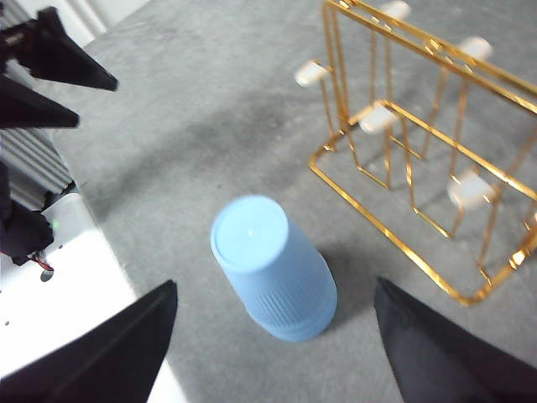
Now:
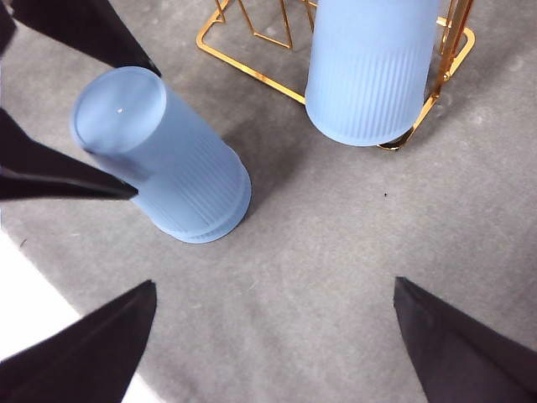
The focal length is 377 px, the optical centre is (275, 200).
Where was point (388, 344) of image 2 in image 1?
out of view
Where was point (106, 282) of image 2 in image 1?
[200, 354]
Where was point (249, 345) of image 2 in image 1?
out of view
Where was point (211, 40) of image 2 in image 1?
[321, 164]
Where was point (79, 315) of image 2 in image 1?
[174, 377]
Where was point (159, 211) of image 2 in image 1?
[260, 321]
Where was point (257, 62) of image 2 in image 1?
[356, 192]
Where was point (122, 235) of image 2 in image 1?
[220, 317]
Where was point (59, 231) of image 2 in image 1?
hidden
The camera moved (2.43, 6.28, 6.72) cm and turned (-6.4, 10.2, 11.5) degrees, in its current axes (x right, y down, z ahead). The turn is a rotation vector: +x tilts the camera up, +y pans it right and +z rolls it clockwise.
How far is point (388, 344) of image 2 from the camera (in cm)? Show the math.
Same point in image 1: out of view, so can't triangulate
Depth ≈ 25.2 cm
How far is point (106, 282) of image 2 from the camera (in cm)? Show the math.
Same point in image 1: (200, 354)
Lens distortion: small
With the camera's turn undone = (200, 354) rotated by (6.4, -10.2, -11.5) degrees = (161, 331)
Disparity in x = 161 − 106 = 55 px
Pixels from centre = 161 − 275 = -114 px
Depth = (focal length × move right − pixels from centre × move ahead) / disparity = (377 × 2.43 − (-114) × 6.72) / 55 = (916.11 − (-766.08)) / 55 = 1682.19 / 55 = 30.6 cm
